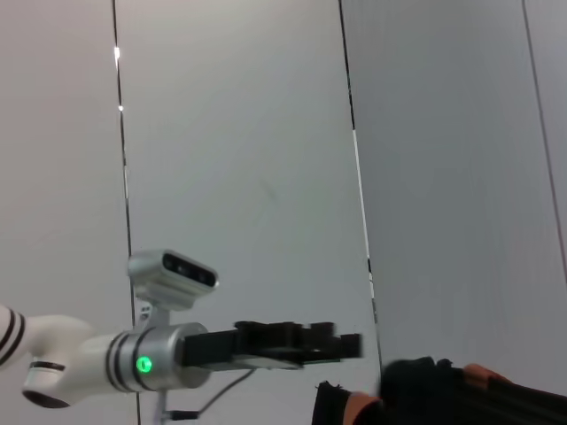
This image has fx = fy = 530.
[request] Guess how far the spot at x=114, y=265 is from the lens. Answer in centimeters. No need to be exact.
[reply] 83 centimeters
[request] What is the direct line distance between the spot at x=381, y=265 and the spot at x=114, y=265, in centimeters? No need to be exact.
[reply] 45 centimeters
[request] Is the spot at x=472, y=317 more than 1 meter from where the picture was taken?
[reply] no
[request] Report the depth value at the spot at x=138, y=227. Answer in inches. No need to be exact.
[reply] 34 inches
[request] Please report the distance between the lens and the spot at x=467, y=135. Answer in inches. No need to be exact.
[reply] 29 inches
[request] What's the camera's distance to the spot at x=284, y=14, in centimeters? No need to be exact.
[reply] 99 centimeters
